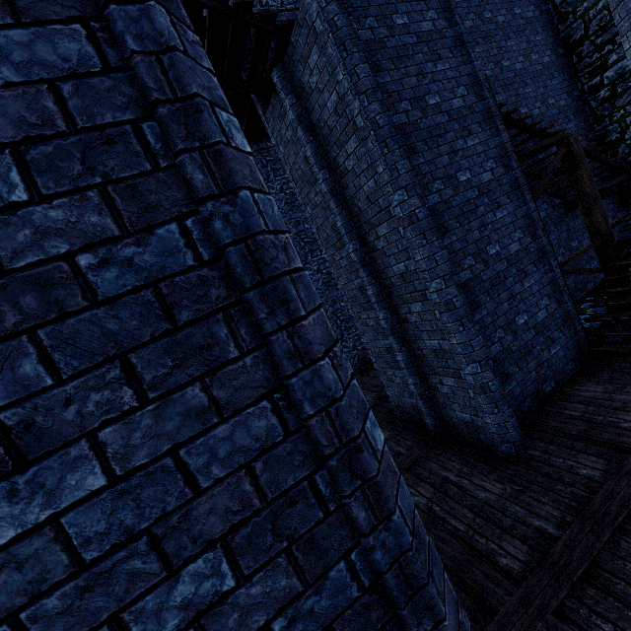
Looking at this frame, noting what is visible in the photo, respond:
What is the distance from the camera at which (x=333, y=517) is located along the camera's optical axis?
4.27 feet

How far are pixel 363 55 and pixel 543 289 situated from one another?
552 centimetres

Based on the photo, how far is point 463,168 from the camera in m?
5.98

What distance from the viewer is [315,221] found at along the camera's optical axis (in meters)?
7.47

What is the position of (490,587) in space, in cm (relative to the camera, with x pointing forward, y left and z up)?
(361, -200, -311)

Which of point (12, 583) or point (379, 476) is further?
point (379, 476)

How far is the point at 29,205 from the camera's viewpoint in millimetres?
1017

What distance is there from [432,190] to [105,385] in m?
5.93

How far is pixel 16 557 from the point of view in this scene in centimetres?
94

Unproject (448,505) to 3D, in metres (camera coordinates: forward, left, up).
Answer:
(4.95, -2.08, -2.97)

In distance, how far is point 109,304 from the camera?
1.08 m

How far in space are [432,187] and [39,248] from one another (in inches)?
232

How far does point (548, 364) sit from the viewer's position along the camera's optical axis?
21.0 feet

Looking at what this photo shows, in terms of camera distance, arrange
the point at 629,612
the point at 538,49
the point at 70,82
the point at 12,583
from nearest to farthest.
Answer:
1. the point at 12,583
2. the point at 70,82
3. the point at 629,612
4. the point at 538,49

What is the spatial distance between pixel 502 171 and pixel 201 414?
7.42 metres

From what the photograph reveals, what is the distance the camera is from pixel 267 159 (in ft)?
40.0

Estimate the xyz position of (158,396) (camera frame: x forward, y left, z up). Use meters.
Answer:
(1.11, 0.55, -0.29)

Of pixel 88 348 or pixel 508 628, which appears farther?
pixel 508 628

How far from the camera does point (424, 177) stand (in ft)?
18.4

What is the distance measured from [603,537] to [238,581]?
4564 mm

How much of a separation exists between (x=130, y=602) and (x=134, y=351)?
0.82 m

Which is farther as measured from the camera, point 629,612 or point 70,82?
point 629,612

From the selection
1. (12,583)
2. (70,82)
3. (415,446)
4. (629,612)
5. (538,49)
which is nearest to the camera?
(12,583)
